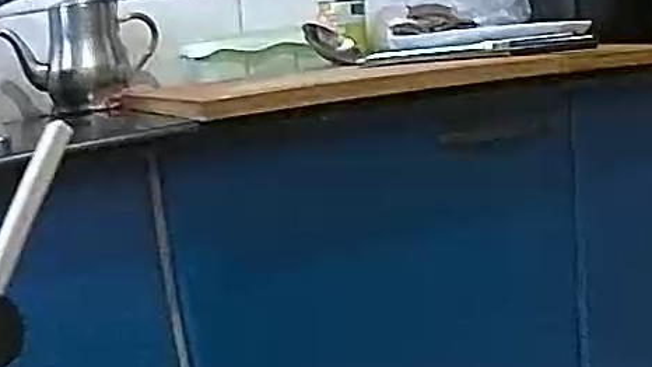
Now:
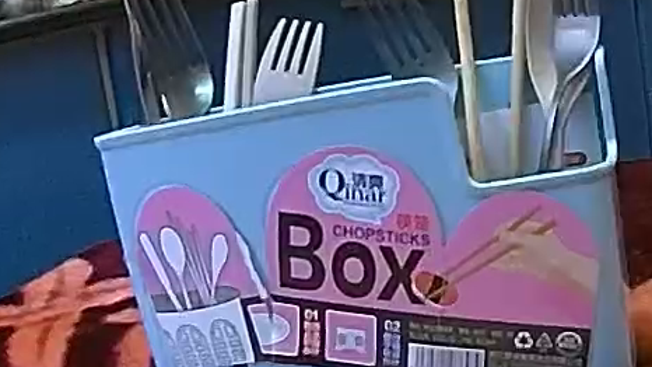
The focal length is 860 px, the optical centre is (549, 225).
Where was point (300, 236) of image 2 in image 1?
out of view
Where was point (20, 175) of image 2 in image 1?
[53, 318]
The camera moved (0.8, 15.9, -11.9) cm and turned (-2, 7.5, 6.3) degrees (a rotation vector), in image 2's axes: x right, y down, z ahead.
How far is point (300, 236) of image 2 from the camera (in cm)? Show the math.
Match in image 1: out of view, so can't triangulate
Estimated depth ≈ 28.1 cm
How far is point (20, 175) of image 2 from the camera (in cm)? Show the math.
Match in image 1: (53, 318)
Lens distortion: too large to triangulate
Estimated depth ≈ 71.8 cm
